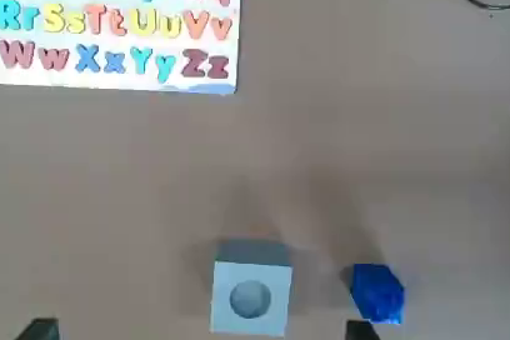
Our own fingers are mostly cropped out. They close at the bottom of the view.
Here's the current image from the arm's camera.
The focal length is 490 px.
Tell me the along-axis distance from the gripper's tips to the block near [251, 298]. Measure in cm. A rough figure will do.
41 cm.
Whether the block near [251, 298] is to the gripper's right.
Yes.
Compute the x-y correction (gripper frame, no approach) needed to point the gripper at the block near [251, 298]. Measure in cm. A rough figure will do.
Right: 3 cm, down: 16 cm.
